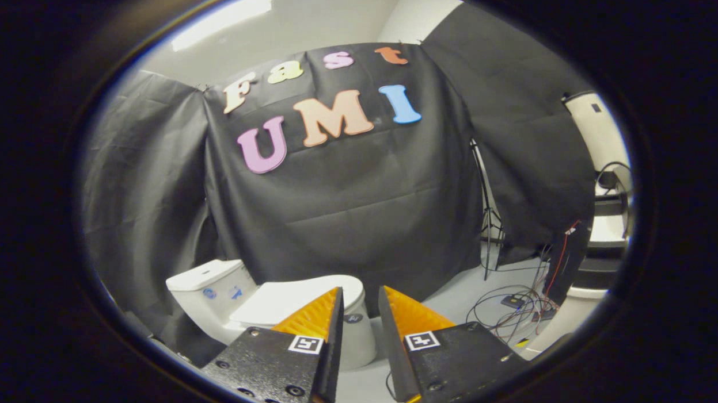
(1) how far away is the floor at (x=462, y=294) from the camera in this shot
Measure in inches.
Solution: 24.6 in
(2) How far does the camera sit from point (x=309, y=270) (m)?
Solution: 0.803 m
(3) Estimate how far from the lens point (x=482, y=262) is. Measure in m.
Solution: 0.874 m
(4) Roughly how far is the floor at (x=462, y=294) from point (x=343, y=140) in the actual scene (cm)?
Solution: 97.2 cm
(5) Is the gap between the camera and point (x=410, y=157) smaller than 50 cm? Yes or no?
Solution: No
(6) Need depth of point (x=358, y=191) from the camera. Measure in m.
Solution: 0.807 m
